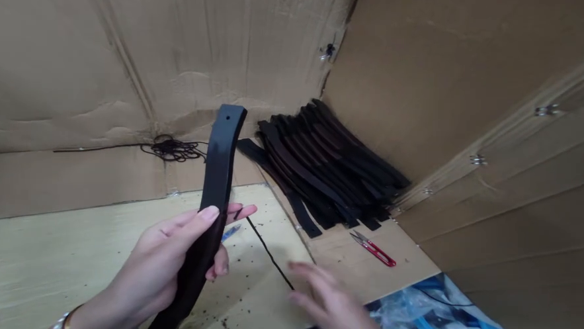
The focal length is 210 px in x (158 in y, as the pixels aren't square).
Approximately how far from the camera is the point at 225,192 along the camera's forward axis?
0.601 ft

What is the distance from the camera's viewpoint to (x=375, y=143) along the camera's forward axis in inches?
18.94

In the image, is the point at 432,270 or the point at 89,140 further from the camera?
the point at 89,140

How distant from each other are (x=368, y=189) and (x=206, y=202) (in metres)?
0.299

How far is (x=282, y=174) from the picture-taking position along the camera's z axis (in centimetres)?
46.8

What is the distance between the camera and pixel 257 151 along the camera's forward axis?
1.881ft

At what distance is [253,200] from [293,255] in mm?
173

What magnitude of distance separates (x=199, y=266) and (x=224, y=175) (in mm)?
113

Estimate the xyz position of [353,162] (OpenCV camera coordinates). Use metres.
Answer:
(0.122, -0.004, 0.424)

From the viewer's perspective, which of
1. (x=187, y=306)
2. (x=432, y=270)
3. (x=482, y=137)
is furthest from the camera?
(x=432, y=270)

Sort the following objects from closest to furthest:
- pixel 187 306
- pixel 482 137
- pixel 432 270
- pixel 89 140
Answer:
1. pixel 187 306
2. pixel 482 137
3. pixel 432 270
4. pixel 89 140

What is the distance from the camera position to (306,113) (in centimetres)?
60.5

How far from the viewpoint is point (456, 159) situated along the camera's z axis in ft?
1.031

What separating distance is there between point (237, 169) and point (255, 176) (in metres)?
0.051

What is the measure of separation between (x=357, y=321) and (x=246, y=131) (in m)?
0.595

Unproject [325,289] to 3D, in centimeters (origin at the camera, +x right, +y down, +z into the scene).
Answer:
(4.0, 19.7, 22.1)

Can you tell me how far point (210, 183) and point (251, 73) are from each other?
0.431 meters

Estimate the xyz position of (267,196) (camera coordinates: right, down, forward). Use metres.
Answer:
(-0.054, 0.095, 0.454)

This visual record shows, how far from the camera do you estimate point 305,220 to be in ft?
1.298

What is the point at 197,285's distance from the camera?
16.7 cm

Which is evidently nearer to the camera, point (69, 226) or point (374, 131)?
point (69, 226)

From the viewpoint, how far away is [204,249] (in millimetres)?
169
